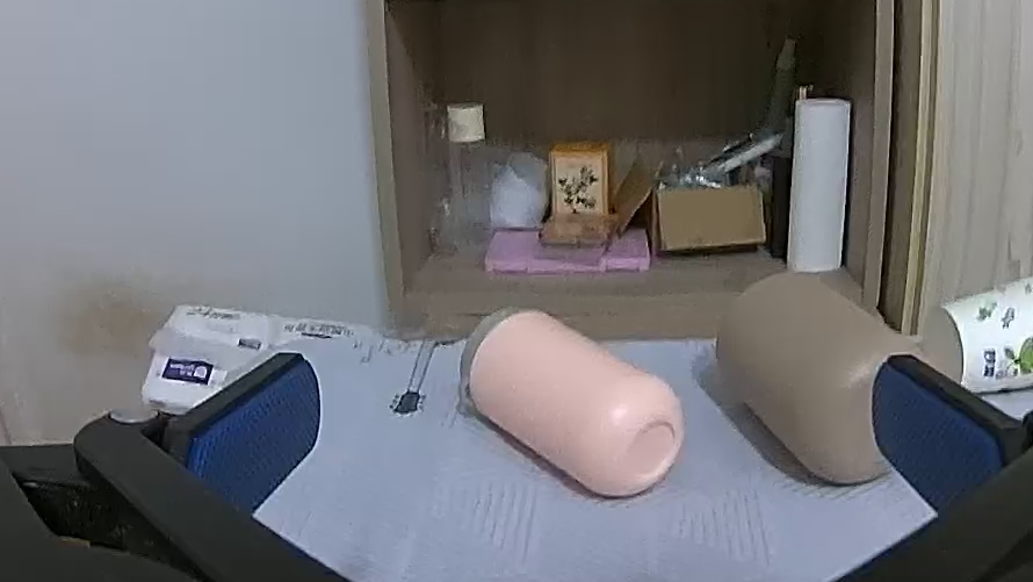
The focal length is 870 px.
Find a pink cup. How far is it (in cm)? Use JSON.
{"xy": [605, 419], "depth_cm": 36.3}
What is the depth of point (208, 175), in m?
1.175
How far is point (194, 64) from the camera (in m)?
1.140
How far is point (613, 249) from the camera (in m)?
0.937
